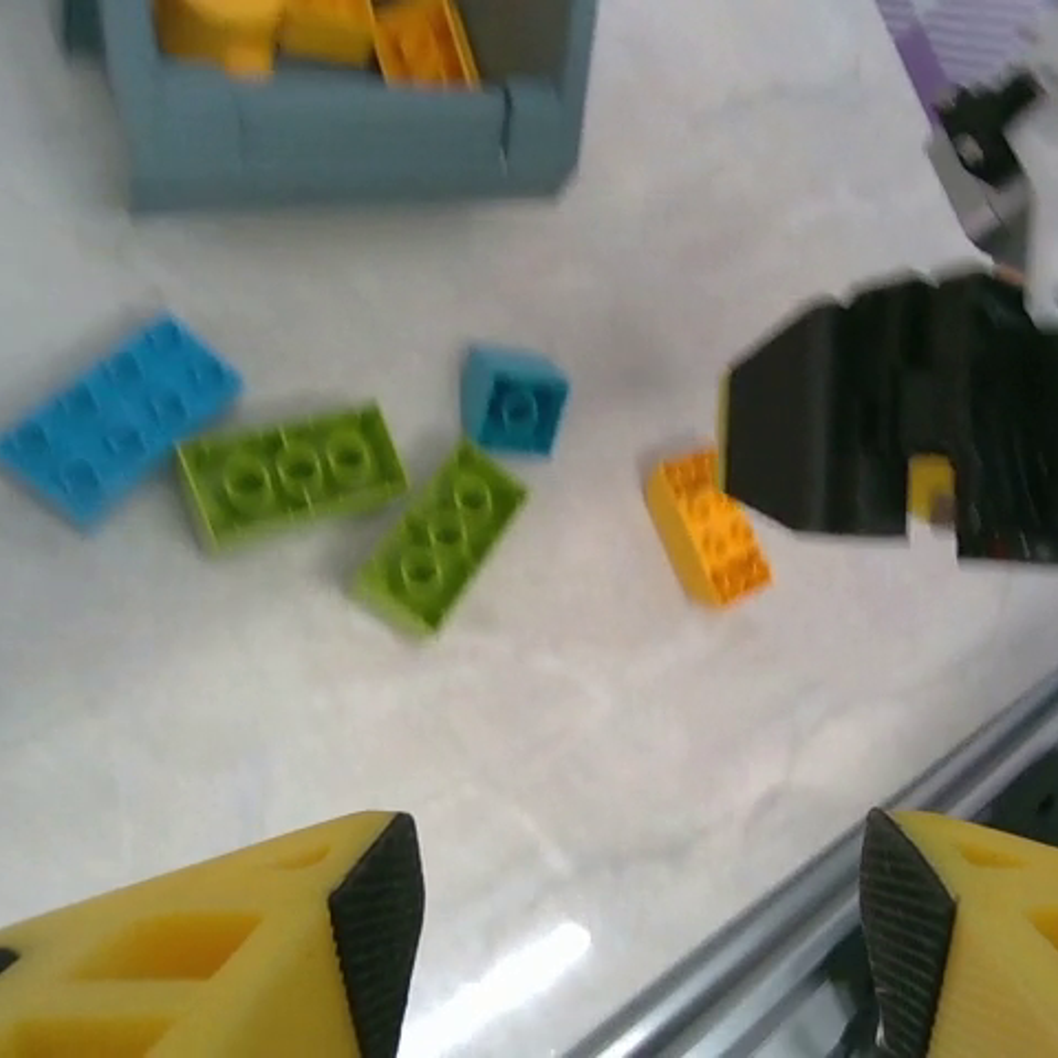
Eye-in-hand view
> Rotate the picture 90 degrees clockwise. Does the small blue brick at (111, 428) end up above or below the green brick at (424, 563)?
Above.
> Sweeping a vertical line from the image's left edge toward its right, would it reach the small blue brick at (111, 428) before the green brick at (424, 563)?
Yes.
